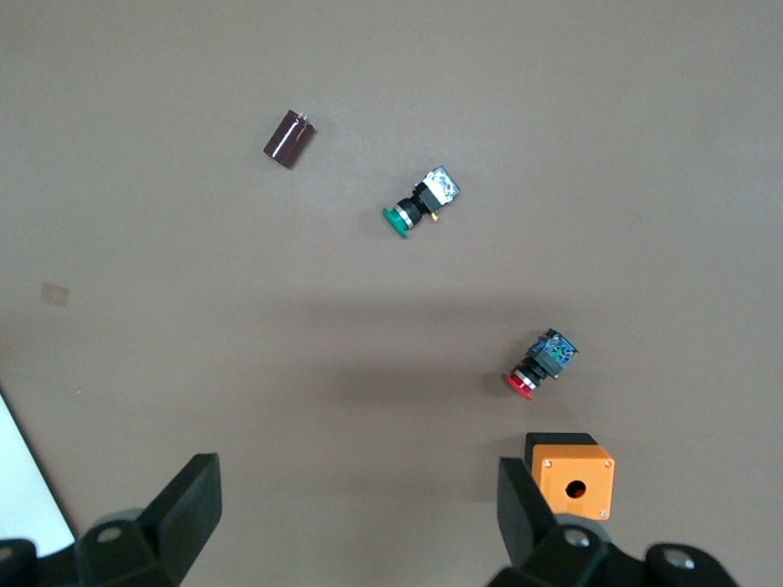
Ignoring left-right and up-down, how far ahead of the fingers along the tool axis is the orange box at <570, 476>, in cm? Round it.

31 cm

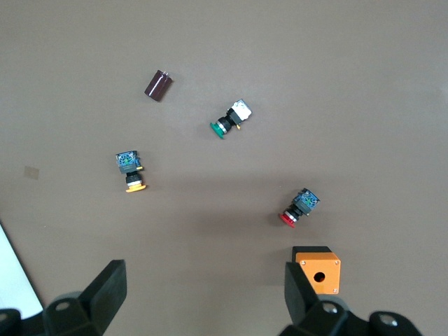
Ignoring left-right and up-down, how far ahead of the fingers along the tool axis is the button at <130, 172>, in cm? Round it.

37 cm

